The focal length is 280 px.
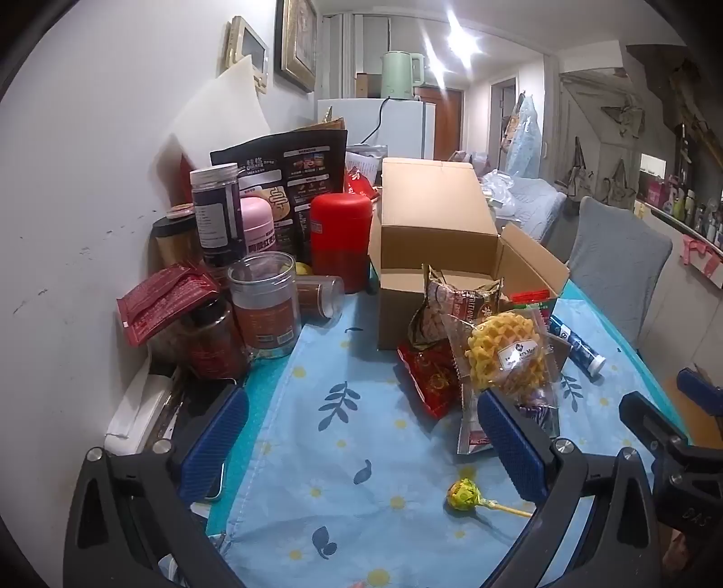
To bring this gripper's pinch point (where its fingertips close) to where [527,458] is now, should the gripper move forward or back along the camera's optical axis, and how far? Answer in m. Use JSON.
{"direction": "back", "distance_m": 0.066}

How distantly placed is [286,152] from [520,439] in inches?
19.44

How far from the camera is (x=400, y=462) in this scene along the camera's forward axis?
0.221 metres

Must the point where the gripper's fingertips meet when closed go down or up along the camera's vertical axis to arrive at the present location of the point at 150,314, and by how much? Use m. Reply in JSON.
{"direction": "up", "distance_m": 0.027}

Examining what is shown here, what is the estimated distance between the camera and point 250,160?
38.9 cm

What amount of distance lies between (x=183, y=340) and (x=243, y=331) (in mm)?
77

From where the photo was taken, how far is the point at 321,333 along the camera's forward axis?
373mm

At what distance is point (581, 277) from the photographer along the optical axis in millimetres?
817

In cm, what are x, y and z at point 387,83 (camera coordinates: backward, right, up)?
(-90.6, 11.9, 95.9)

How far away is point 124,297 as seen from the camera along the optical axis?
0.242 meters

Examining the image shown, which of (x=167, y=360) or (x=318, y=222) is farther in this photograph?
(x=318, y=222)

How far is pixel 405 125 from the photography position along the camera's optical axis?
99.4 cm

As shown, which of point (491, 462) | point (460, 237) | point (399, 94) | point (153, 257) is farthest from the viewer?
point (399, 94)

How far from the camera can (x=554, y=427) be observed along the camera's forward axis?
8.74 inches

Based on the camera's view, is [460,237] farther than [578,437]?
Yes

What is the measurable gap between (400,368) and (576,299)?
17.19 inches

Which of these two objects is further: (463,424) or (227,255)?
(227,255)

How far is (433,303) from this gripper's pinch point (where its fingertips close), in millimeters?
148

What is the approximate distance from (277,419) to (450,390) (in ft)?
0.586

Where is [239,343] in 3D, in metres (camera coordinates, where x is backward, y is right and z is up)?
(-0.312, -0.146, -0.044)

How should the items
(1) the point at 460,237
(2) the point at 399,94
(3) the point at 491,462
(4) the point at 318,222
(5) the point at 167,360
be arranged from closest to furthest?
(3) the point at 491,462 → (5) the point at 167,360 → (4) the point at 318,222 → (1) the point at 460,237 → (2) the point at 399,94

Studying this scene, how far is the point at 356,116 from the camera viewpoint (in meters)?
0.972

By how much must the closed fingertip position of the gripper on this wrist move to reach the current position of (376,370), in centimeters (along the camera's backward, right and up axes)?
(-19.0, 1.9, -4.0)

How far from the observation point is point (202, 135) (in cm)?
33.7

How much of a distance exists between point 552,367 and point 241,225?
0.375 metres

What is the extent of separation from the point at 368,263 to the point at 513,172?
2191mm

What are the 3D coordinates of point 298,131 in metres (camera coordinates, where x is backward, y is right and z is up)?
(-0.400, -0.105, 0.300)
